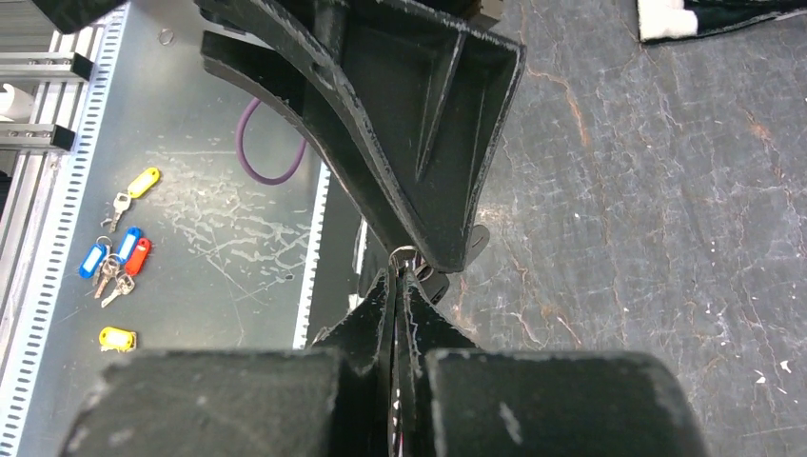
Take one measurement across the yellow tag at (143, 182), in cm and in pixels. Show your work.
Actual size ≈ 4.9 cm
Opposite edges: (130, 194), (158, 169)
Size in pixels = √((158 - 130)² + (194 - 169)²) = 38 px
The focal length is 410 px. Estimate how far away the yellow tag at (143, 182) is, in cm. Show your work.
Depth = focal length × actual size / size in pixels = 410 × 4.9 / 38 = 52.9 cm
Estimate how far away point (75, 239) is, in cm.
54.2
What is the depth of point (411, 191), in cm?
13.8
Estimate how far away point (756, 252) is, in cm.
39.8
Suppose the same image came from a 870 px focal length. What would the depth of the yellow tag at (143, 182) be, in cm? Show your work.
Depth = focal length × actual size / size in pixels = 870 × 4.9 / 38 = 112.2 cm
